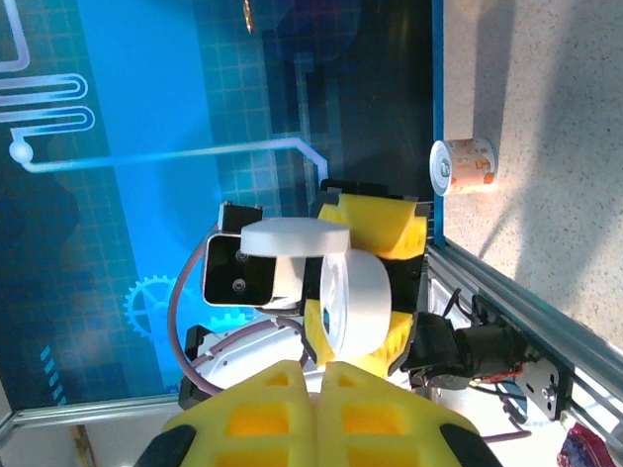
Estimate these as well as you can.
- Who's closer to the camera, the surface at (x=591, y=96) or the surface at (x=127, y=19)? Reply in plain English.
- the surface at (x=591, y=96)
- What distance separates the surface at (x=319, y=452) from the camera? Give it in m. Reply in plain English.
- Roughly 0.056 metres from the viewpoint.
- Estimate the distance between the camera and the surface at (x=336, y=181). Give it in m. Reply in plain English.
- About 0.237 metres from the camera.
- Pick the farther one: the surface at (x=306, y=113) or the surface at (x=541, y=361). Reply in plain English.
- The surface at (x=306, y=113) lies farther out.
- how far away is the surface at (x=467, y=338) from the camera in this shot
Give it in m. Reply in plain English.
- Depth: 0.478 metres.
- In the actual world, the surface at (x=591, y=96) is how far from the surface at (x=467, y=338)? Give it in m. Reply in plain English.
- Estimated: 0.293 metres.
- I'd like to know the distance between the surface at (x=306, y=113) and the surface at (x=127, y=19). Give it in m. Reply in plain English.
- About 0.345 metres, straight-line.
